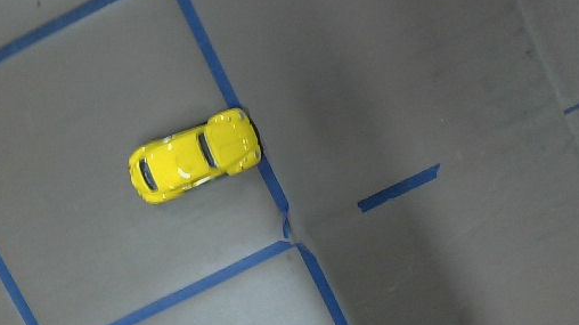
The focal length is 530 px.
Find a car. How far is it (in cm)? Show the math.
Pixel: (169, 165)
Edge pixels: (132, 183), (256, 131)
Size in the image = sqrt((256 - 132)**2 + (183 - 131)**2) = 134 px
Real size ~ 10.7 cm
Distance from the camera = focal length * real size / size in the image = 530 * 10.7 / 134 = 42.3 cm
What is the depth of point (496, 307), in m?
0.451
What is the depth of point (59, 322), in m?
0.458
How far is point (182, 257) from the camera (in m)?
0.451
